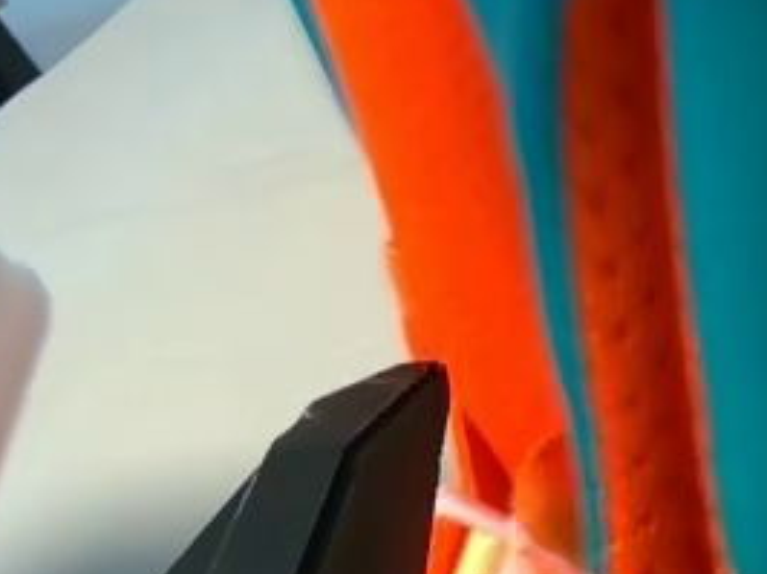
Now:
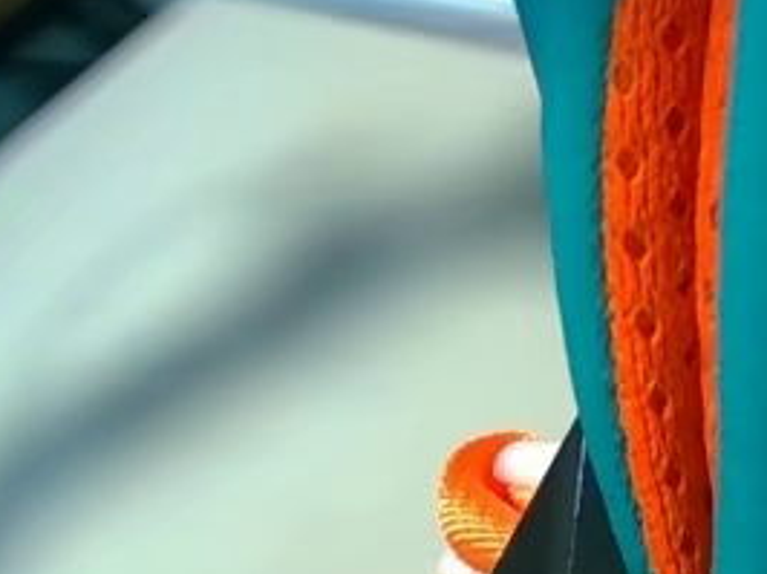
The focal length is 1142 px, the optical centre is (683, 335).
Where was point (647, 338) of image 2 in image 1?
moved
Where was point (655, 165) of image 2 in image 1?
moved
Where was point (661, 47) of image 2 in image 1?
moved
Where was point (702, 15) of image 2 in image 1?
moved
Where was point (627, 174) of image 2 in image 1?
moved
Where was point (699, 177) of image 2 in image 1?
moved
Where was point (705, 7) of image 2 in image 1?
moved
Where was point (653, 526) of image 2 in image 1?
moved
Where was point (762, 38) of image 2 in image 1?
moved
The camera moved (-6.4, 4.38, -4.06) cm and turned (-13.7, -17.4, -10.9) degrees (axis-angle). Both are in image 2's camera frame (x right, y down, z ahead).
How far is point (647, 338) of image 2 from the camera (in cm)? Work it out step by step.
In image 1: it moved, so can't triangulate
Depth ≈ 7.3 cm
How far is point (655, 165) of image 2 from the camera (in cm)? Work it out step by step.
In image 1: it moved, so can't triangulate
Depth ≈ 6.9 cm
